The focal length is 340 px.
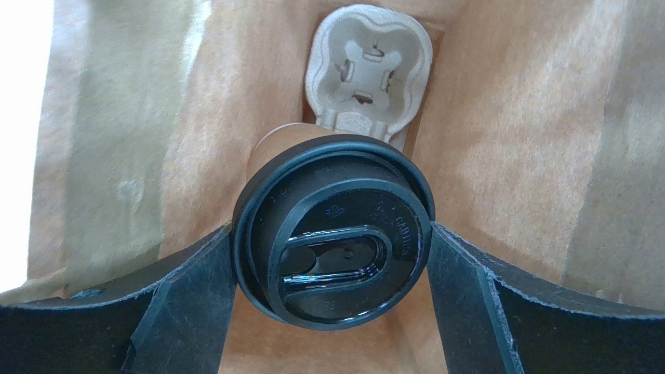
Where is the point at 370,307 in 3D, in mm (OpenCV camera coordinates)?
(14, 48, 139)

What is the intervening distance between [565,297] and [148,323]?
0.299 ft

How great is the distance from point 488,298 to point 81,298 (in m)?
0.095

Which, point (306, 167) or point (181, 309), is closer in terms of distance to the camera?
point (181, 309)

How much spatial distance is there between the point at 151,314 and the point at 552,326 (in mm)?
82

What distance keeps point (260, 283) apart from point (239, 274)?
0.011m

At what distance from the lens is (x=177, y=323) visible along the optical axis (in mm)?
87

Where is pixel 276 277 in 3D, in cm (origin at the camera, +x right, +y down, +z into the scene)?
(-2.1, 3.0, 11.7)

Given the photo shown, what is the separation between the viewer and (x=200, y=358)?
3.99 inches

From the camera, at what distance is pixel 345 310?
0.137 m

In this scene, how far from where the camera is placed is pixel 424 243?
5.25 inches

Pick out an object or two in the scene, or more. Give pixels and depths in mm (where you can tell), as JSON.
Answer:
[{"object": "pulp cup carrier", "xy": [367, 74]}, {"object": "takeout coffee", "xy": [343, 195], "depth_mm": 118}]

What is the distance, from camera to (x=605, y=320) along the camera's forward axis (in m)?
0.050

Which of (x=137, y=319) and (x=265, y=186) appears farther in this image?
(x=265, y=186)

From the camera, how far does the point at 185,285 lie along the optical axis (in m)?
0.091

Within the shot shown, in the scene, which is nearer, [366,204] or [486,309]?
[486,309]

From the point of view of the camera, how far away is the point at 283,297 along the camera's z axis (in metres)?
0.124

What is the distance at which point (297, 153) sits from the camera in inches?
4.73
